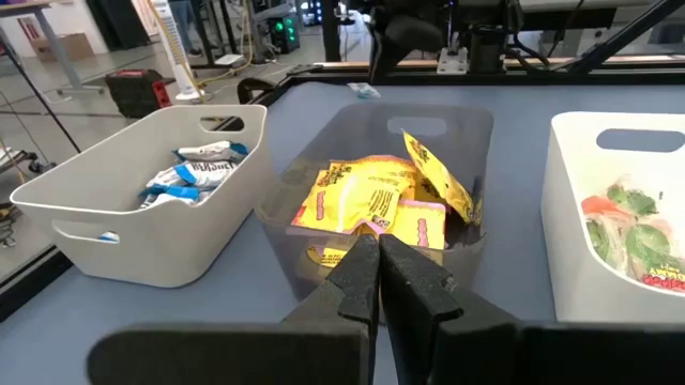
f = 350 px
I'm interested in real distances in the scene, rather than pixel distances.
**Question:** Determine the distance from the point at column 12, row 136 to the point at column 50, row 337. No need to be exact.
**Answer:** About 371 cm

**Question:** Which one is farther, camera-wise: the point at column 50, row 337 or the point at column 4, row 247?
**Answer:** The point at column 4, row 247

**Question:** Give me the depth of the point at column 440, row 364. No need to be exact.
**Answer:** About 6 cm

**Question:** How far off is the point at column 12, row 136 from whoever took this picture? No need to be exact.
**Answer:** About 286 cm

**Question:** the point at column 568, row 140 or the point at column 399, row 127 nearer to camera
**Answer:** The point at column 568, row 140

